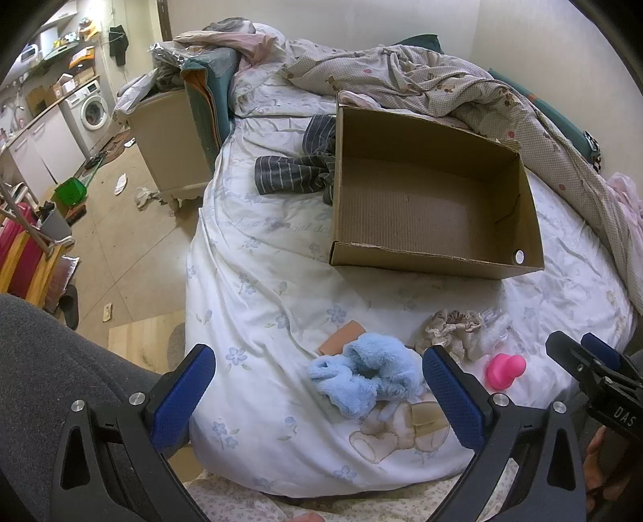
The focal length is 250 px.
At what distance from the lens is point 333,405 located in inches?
8.70

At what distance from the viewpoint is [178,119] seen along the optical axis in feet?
1.996

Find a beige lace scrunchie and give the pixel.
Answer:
(450, 329)

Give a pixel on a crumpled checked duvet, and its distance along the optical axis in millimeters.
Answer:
[462, 88], 497 millimeters

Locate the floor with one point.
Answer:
(133,249)

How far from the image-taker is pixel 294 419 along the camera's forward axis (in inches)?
8.38

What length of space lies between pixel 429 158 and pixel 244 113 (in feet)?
1.632

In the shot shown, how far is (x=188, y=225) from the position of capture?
0.975 meters

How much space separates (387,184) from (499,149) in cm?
19.2

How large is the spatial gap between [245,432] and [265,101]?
81.4 centimetres

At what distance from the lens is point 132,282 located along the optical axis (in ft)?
2.746

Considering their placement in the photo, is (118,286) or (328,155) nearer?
(328,155)

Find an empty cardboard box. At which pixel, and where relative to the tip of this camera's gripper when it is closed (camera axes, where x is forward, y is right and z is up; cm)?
[426, 193], offset (21.5, 16.8, 15.9)

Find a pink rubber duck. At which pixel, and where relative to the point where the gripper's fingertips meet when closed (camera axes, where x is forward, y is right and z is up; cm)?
(504,372), offset (8.2, 21.9, -8.1)

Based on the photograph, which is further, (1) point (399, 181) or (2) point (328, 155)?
(2) point (328, 155)

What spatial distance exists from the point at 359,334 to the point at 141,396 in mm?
226

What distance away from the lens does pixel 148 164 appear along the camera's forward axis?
0.754 m

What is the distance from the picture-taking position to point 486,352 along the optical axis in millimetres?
225

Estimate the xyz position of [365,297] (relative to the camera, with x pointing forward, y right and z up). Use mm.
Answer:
(290, 55, -29)

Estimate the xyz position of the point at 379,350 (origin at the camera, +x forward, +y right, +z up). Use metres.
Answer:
(0.204, 0.053, -0.067)

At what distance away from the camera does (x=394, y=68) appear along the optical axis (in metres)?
0.605
